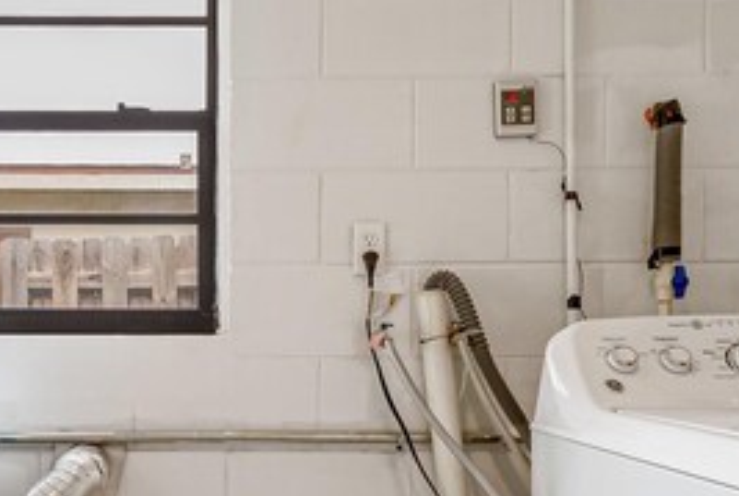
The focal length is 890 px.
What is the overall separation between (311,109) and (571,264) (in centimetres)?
62

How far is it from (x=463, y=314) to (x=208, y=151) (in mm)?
661

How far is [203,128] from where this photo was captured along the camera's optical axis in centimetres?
198

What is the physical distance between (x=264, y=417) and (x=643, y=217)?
0.90m

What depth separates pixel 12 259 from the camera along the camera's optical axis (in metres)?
1.90

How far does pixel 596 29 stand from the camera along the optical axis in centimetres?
205

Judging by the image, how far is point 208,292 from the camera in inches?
76.3

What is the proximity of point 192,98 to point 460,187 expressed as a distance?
622mm

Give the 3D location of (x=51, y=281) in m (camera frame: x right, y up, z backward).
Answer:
(-0.72, -0.07, -1.91)

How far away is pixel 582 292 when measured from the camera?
1.98 m

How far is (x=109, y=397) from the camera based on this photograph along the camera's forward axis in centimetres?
179

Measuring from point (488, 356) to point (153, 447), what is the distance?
0.71 meters

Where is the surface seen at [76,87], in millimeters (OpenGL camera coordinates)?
(-663, 363, -1959)

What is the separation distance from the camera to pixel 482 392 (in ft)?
5.93

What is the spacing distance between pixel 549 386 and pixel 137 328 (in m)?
0.86

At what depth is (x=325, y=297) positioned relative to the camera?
1.89 m

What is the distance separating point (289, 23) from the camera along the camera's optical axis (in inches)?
76.0

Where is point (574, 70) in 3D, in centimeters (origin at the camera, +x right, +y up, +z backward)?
(40, 36, -201)
